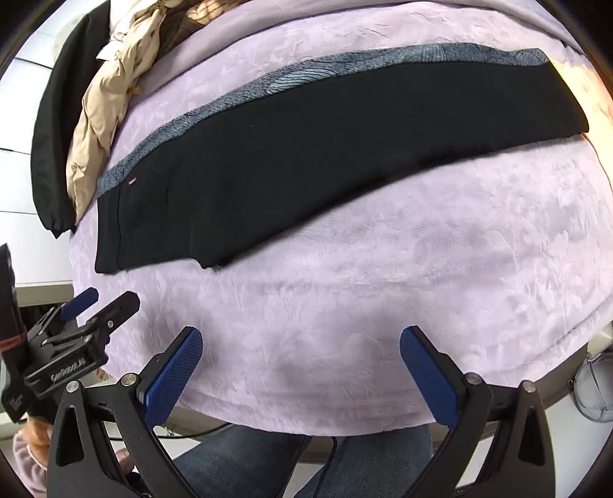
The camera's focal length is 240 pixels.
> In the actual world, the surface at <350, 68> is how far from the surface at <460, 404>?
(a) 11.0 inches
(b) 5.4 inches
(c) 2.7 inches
(a)
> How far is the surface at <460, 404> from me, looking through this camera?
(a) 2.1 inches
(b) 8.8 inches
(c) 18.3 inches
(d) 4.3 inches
(a)
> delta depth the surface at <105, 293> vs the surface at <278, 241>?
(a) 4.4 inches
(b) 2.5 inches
(a)
